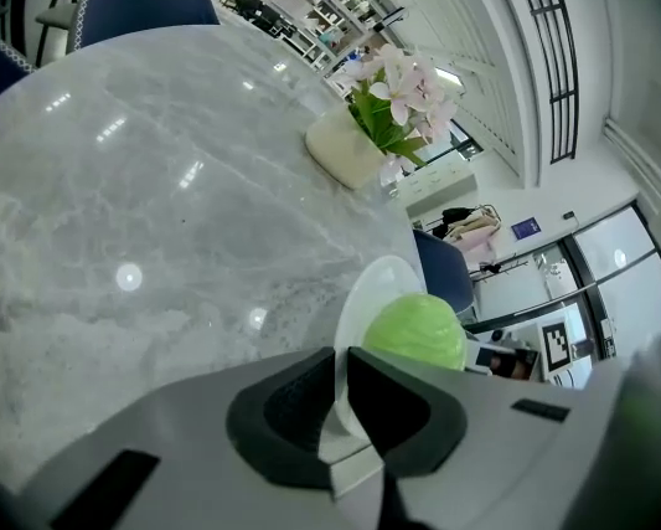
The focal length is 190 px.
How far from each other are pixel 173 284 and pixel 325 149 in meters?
0.30

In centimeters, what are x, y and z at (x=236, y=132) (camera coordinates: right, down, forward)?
(-12.5, -17.3, 20.1)

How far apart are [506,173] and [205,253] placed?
4.56 metres

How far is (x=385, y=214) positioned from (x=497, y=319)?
3.22 m

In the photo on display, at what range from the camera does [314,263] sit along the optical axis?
23.0cm

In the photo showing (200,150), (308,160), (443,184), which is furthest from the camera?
(443,184)

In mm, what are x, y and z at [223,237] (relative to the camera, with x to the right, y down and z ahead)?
(-98, -25, 158)

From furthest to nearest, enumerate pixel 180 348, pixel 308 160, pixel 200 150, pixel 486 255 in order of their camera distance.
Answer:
1. pixel 486 255
2. pixel 308 160
3. pixel 200 150
4. pixel 180 348

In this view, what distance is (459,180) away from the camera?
2.83 meters

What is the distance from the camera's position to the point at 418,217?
3.71 m

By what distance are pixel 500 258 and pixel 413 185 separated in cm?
226.6

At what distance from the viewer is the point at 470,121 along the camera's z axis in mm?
3132

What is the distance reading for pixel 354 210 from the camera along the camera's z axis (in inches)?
13.82

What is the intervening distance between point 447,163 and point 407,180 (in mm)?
921

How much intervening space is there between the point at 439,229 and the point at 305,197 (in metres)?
3.20

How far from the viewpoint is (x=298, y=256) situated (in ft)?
0.71

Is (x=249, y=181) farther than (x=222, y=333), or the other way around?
(x=249, y=181)

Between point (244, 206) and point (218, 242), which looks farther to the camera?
point (244, 206)

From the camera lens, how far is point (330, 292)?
23.3cm

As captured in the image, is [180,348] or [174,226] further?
[174,226]

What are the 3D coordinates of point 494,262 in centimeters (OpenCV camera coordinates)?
(231.8, -2.5, 212.7)

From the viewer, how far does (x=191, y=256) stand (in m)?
0.13

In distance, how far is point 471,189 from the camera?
292.8 centimetres
